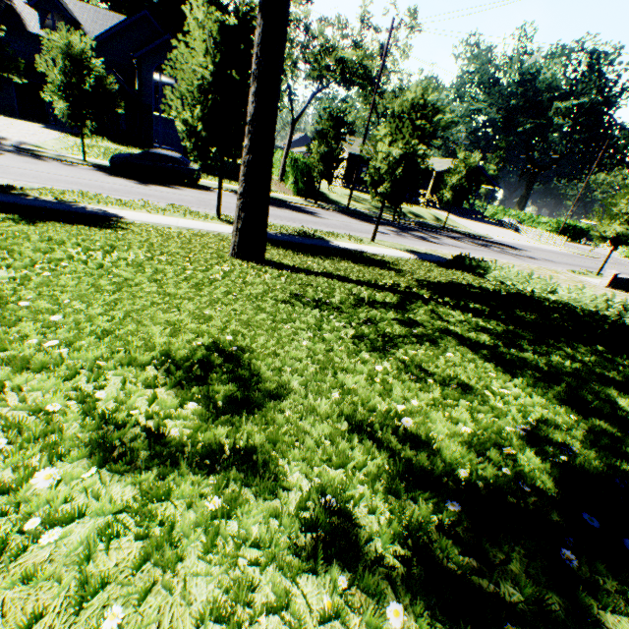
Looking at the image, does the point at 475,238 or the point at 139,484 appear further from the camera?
the point at 475,238

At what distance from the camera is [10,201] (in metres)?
8.91

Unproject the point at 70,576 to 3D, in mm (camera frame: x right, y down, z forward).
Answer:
(-901, 966, 1160)

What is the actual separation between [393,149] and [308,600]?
45.6 feet

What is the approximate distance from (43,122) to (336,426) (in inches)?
1709

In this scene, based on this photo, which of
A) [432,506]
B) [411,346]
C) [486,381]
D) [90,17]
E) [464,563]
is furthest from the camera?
[90,17]

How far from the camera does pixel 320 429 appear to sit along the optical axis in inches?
83.1

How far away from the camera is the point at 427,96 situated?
12.5 metres

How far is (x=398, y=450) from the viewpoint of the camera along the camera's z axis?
2.02 m

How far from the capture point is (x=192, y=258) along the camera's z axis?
6410 mm

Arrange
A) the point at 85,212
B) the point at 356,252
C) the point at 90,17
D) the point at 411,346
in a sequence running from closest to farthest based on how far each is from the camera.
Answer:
1. the point at 411,346
2. the point at 85,212
3. the point at 356,252
4. the point at 90,17

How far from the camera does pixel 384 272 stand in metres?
8.98

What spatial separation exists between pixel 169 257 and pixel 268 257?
2.56 meters

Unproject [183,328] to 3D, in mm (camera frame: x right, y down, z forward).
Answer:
(-1324, 144, 3174)

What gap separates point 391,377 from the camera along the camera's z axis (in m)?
3.04

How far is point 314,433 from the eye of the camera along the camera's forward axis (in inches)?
81.0

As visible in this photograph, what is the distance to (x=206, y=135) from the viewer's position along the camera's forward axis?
413 inches

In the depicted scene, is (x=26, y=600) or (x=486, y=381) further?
(x=486, y=381)

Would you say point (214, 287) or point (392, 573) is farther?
point (214, 287)

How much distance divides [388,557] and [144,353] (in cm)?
223

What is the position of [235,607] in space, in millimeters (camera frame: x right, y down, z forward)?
(-304, 1126, 1207)

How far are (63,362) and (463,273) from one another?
483 inches

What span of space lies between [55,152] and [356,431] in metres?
26.8
